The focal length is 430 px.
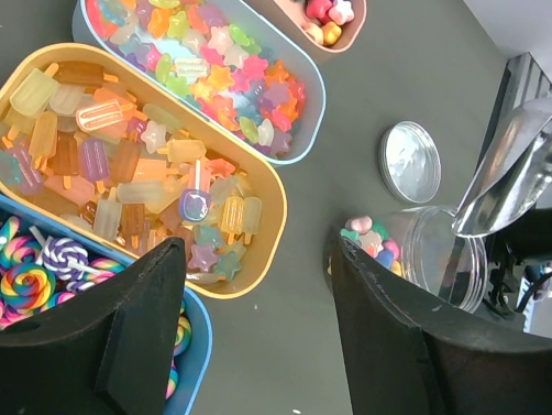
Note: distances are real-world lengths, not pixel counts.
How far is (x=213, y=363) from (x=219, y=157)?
149 millimetres

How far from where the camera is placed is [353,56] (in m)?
0.439

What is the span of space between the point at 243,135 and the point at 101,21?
123mm

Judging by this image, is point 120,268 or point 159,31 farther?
point 159,31

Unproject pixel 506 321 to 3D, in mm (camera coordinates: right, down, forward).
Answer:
(269, 133, 517)

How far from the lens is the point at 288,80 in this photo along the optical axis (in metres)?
0.356

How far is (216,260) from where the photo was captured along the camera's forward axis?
0.301 meters

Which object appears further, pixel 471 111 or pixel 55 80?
pixel 471 111

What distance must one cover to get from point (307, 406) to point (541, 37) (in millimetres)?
629

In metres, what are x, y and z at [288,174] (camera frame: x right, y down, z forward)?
(0.011, -0.029, 0.371)

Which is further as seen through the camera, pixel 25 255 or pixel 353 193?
pixel 353 193

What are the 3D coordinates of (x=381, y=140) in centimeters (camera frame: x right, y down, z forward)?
(10.8, -6.9, 44.6)

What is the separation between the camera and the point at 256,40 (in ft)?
1.108

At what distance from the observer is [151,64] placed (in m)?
0.295

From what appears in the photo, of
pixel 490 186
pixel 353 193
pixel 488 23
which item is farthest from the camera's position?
pixel 488 23

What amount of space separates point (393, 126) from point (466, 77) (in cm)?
17.8

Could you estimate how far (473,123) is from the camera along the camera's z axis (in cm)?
55.3

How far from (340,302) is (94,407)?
82 millimetres

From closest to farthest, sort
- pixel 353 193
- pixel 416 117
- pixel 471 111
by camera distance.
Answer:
pixel 353 193 → pixel 416 117 → pixel 471 111

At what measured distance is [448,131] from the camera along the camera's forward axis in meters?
0.518

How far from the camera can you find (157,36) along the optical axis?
0.302m

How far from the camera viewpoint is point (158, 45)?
0.994ft

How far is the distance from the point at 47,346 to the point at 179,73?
0.939ft
